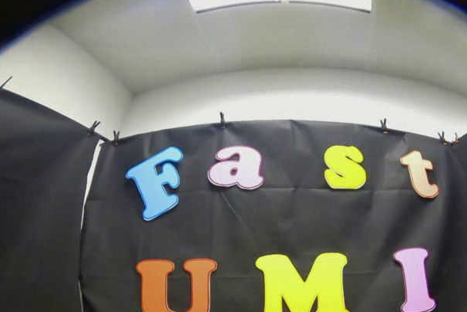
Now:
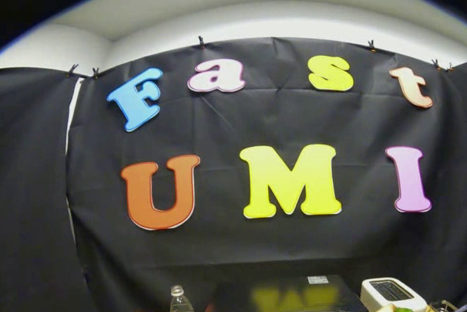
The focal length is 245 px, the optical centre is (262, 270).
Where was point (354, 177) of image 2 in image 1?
[363, 285]
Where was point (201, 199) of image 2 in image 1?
[216, 306]
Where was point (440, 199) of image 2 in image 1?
[443, 294]
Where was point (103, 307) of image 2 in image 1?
out of view
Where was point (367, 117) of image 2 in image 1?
[378, 217]
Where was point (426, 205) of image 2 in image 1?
[430, 306]
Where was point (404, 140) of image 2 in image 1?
[412, 239]
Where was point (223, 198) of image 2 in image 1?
[237, 306]
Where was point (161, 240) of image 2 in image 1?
out of view
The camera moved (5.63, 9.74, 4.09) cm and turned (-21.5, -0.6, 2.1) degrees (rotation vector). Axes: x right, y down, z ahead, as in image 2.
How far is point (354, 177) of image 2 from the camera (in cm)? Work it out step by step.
Same point in image 1: (363, 285)
Lens distortion: too large to triangulate
Depth by eye ≈ 77.8 cm
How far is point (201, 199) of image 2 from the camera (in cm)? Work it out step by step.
Same point in image 1: (216, 306)
Lens distortion: too large to triangulate
Depth by eye ≈ 79.6 cm
